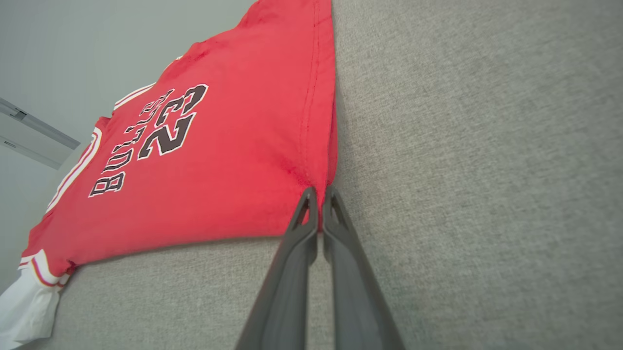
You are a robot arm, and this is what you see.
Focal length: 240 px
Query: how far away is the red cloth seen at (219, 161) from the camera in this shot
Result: 163mm
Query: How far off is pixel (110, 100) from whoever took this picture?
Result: 779mm
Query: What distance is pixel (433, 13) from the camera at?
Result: 148mm
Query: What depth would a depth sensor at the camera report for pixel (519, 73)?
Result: 106mm
